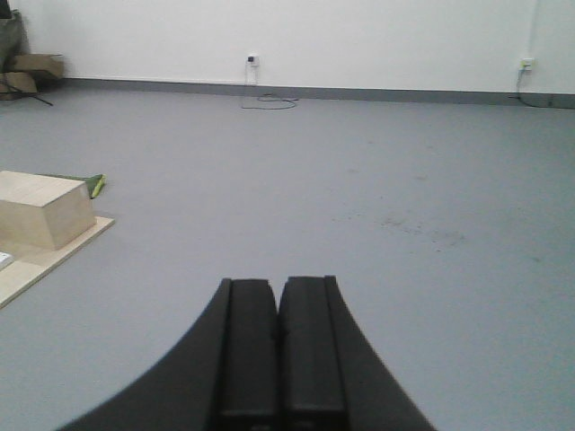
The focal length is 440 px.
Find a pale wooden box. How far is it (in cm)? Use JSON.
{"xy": [45, 210], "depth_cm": 172.1}
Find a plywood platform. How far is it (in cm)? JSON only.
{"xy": [34, 262], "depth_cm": 172.8}
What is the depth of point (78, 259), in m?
1.774
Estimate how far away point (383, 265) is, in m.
1.626
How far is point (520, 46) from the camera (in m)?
3.080
